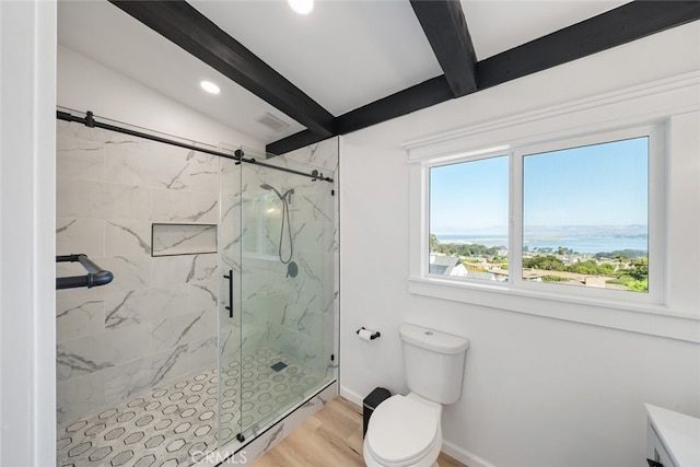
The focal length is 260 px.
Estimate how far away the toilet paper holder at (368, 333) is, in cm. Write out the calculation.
Opposite edges: (356, 330), (379, 337)
Actual size: about 18.2 cm
Apparent size = sqrt((379 - 356)^2 + (337 - 330)^2) = 24 px
Depth = focal length * actual size / apparent size = 260 * 18.2 / 24 = 197.2 cm
